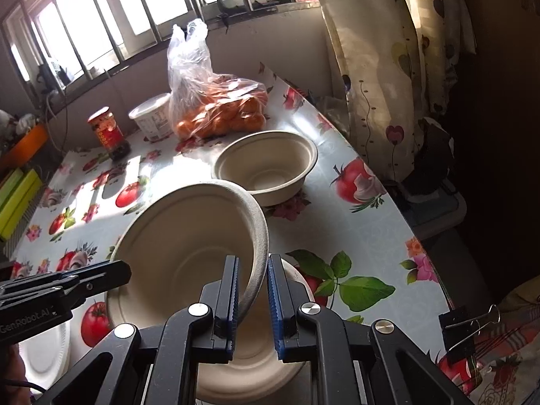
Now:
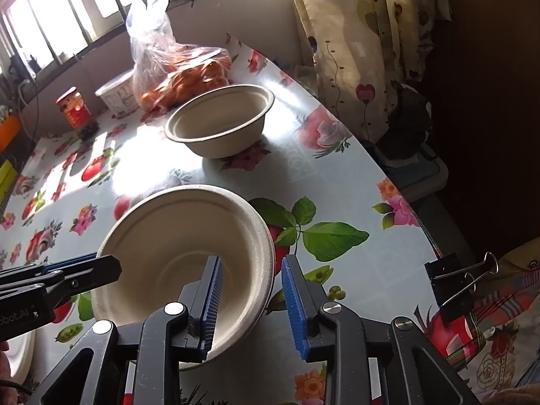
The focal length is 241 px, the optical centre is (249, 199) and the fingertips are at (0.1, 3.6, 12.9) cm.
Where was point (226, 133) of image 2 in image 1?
[274, 190]
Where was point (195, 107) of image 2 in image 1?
[238, 150]
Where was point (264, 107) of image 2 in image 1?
[308, 161]
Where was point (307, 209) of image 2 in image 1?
[344, 263]
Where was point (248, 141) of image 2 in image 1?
[291, 193]
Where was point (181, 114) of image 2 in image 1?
[225, 156]
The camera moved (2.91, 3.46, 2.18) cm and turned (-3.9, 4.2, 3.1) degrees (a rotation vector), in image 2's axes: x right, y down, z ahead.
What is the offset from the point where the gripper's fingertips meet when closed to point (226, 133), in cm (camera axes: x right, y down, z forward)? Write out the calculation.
Same point in image 1: (274, 190)
Lens distortion: small
Corrected for the turn = (274, 190) rotated by (3.9, -4.2, -3.1) degrees = (255, 173)
Disparity in y = 173 - 133 = 40 px
Pixels from centre = 173 - 199 = -26 px
Depth = (focal length · move down - pixels from centre · move ahead) / disparity = (241 · 3.46 - (-26) · 2.18) / 40 = (833.86 - (-56.68)) / 40 = 890.54 / 40 = 22.3 cm
Right of the camera ≈ -2.1 cm
Down from the camera ≈ -6.3 cm
From the fingertips = (right, down, depth) - fingertips = (-2.1, -6.3, 22.3) - (0.1, 3.6, 12.9) = (-2.2, -9.9, 9.4) cm
Between the fingers? no
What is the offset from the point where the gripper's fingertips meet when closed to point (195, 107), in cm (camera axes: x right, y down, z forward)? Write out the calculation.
Same point in image 1: (238, 150)
Lens distortion: too large to triangulate
Estimated depth ≈ 30.4 cm
Right of the camera ≈ -7.2 cm
Down from the camera ≈ -12.5 cm
From the fingertips = (right, down, depth) - fingertips = (-7.2, -12.5, 30.4) - (0.1, 3.6, 12.9) = (-7.3, -16.1, 17.5) cm
Between the fingers? no
